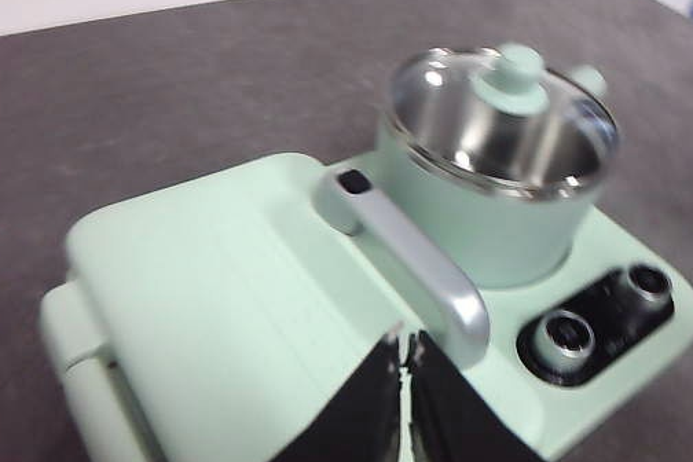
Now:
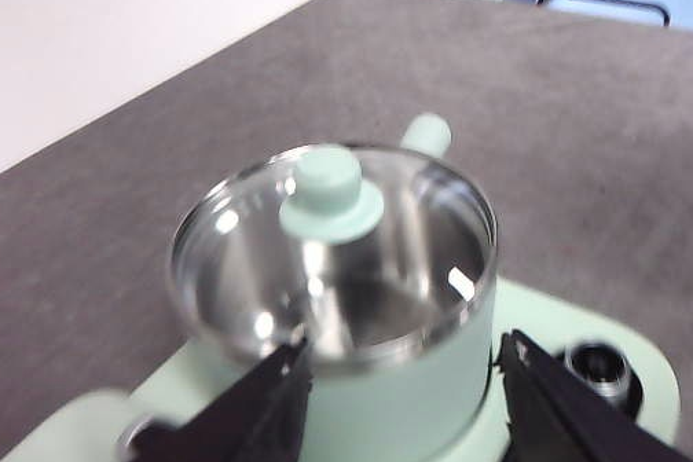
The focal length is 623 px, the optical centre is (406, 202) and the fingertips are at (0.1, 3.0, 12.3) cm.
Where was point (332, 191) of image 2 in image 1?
[517, 75]
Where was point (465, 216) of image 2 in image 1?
[594, 143]
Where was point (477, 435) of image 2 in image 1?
[540, 289]
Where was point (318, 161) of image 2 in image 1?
[516, 53]
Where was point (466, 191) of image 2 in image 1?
[606, 127]
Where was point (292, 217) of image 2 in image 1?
[481, 85]
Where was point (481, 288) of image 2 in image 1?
[586, 184]
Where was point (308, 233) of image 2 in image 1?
[489, 99]
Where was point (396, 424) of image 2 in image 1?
[492, 244]
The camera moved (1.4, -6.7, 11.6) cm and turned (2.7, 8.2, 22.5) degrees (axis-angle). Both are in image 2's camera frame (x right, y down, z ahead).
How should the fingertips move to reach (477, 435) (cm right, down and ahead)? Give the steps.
Match in image 1: (540, 289)
Lens distortion: small
With the camera's turn undone = (540, 289) rotated by (-2.7, -8.2, -22.5) degrees = (480, 276)
Disparity in y = 276 - 435 = -159 px
Pixels from centre = 276 - 202 = 74 px
Depth = (focal length * move down - pixels from centre * move ahead) / disparity = (623 * (-6.7) - 74 * 11.6) / (-159) = (-4174.1 - 858.4) / (-159) = -5032.5 / (-159) = 31.7 cm
Right of the camera = (x - centre x) * depth / focal length = (477 - 406) * 31.7 / 623 = 3.6 cm
Down from the camera = (y - centre y) * depth / focal length = (435 - 202) * 31.7 / 623 = 11.9 cm
Offset = (right, down, depth) - fingertips = (3.6, 11.9, 31.7) - (0.1, 3.0, 12.3) = (3.5, 8.9, 19.4) cm
Is that point where the fingertips would close? no
